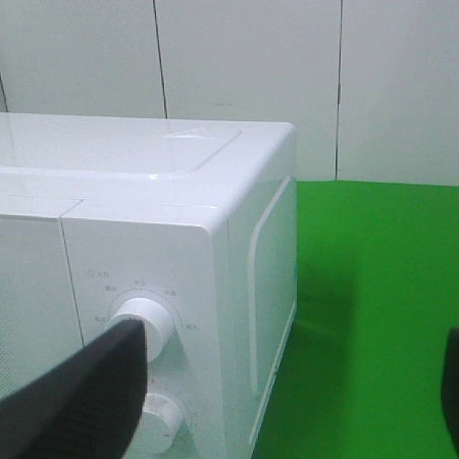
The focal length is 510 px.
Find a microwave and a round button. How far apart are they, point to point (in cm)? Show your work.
Microwave: pixel (158, 221), depth ≈ 29.6 cm
Round button: pixel (147, 310), depth ≈ 30.6 cm
Offset in the image plane ≈ 5.4 cm
Depth offset = 30.6 − 29.6 = 1.0 cm
Straight-line distance = √(offset in the image plane² + depth offset²) = √(5.4² + 1.0²) = 5.5 cm
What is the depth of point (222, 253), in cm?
31.5
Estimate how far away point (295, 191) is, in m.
0.548
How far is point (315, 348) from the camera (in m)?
0.566
